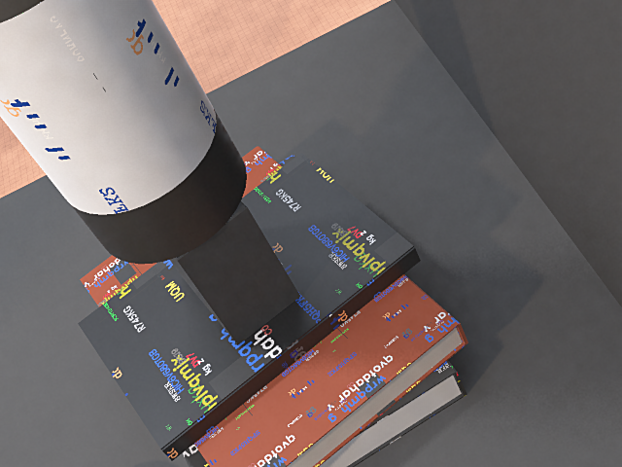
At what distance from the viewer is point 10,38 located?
0.399m

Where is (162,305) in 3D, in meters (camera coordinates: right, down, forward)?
(-0.090, 0.044, 0.599)

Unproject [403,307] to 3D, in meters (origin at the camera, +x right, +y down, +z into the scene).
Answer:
(0.052, 0.041, 0.551)

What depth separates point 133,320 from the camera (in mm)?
599

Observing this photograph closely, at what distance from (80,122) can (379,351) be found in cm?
20.7

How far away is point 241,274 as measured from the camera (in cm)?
53.1

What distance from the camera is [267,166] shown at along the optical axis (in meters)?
0.667

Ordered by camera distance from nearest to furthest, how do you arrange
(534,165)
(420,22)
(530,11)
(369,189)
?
(530,11) < (534,165) < (369,189) < (420,22)

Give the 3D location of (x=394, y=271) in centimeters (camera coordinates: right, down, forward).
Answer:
(4.7, 2.2, 56.1)

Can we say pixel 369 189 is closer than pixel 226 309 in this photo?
No

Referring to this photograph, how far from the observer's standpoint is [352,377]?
533mm

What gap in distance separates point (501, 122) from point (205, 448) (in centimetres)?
27.5

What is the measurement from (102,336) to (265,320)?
0.110 metres

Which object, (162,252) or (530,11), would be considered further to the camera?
(162,252)

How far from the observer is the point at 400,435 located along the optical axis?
0.551 meters

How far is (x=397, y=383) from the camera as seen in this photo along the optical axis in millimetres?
533

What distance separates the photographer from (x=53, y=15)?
0.398 metres

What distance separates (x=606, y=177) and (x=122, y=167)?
22.4cm

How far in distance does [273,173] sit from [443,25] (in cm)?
15.1

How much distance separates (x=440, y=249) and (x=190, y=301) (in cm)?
16.1

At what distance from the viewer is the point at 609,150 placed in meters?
0.433

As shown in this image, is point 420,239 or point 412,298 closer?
point 412,298

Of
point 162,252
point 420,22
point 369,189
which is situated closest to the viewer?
point 162,252
